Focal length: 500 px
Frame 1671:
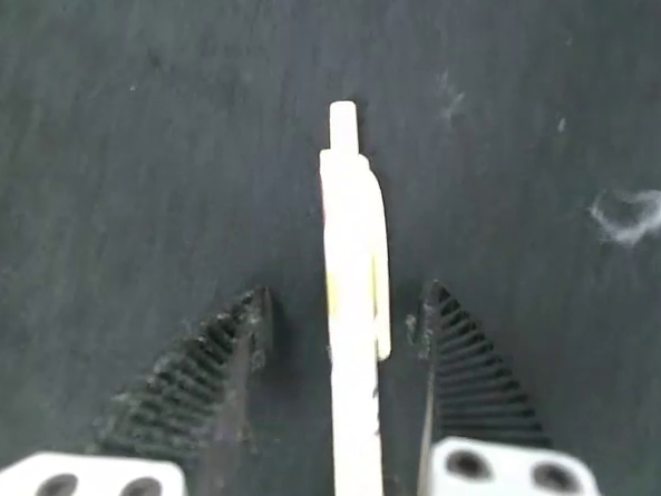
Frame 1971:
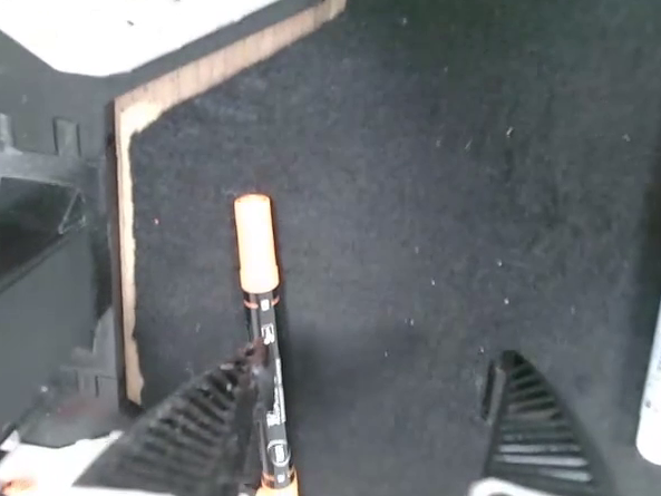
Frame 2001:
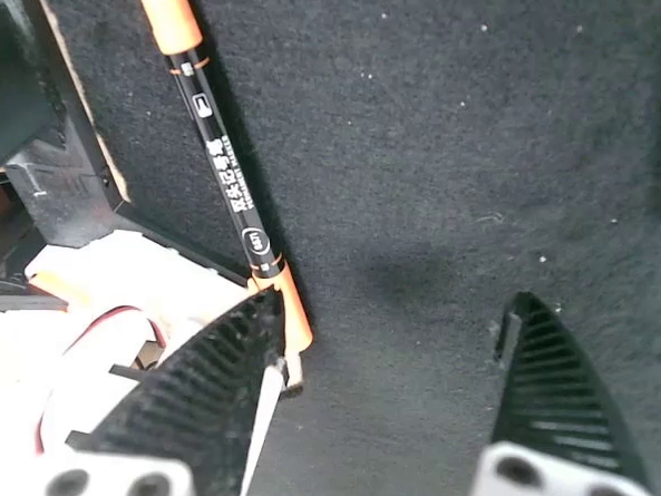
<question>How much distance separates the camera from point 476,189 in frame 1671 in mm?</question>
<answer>135 mm.</answer>
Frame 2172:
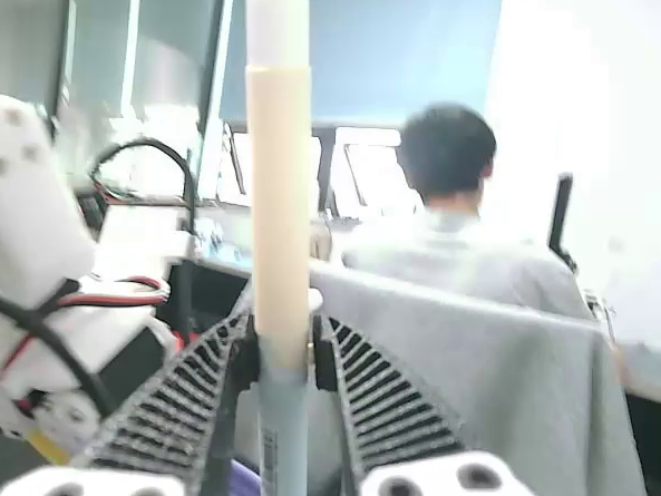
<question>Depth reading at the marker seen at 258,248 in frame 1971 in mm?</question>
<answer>140 mm.</answer>
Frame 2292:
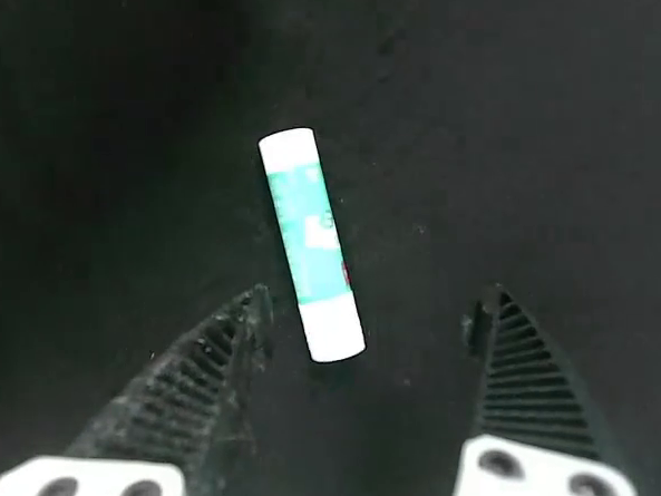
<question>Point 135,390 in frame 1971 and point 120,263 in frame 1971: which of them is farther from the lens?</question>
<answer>Point 135,390 in frame 1971.</answer>
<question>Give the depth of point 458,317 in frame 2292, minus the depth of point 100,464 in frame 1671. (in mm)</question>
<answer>136 mm.</answer>
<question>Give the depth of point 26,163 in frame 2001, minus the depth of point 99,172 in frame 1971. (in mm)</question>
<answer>36 mm.</answer>
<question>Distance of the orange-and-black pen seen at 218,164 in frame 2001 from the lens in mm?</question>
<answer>143 mm.</answer>
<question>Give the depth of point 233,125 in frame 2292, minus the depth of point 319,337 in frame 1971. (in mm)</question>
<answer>30 mm.</answer>
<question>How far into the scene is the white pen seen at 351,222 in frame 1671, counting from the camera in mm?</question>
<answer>131 mm.</answer>
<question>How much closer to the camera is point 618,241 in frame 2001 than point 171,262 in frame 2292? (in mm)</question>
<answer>43 mm.</answer>
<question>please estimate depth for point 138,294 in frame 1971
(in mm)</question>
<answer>159 mm.</answer>
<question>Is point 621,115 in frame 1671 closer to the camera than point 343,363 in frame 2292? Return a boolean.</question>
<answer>True</answer>
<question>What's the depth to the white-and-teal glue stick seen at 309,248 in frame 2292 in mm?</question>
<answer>184 mm.</answer>
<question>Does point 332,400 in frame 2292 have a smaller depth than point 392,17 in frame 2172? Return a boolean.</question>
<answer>True</answer>
